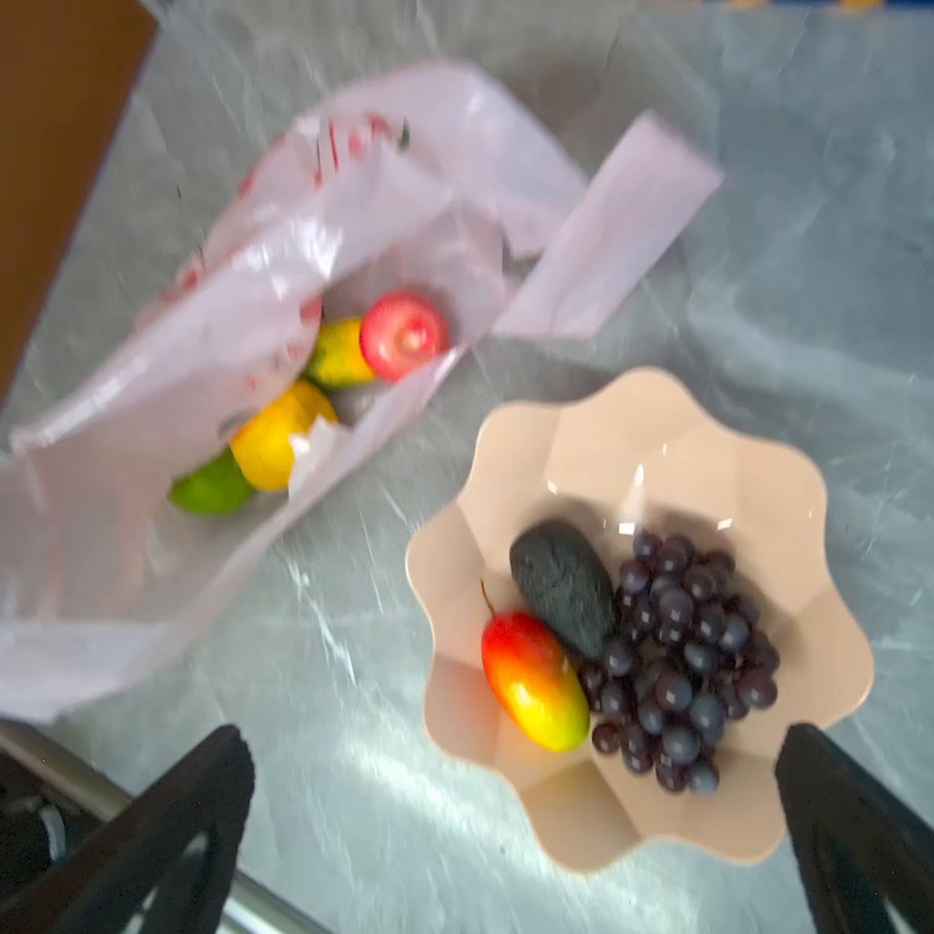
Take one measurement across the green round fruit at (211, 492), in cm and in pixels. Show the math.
True span ≈ 5.0 cm
Endpoints: (185, 511), (240, 473)
Span in the image = √((240 − 185)² + (511 − 473)²) = 67 px
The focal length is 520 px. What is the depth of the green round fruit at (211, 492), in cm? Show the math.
Depth = focal length × true span / span in the image = 520 × 5.0 / 67 = 38.8 cm
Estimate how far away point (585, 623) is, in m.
0.31
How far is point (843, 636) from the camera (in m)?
0.27
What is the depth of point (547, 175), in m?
0.25
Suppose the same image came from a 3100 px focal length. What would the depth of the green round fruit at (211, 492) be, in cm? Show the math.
Depth = focal length × true span / span in the image = 3100 × 5.0 / 67 = 231.3 cm
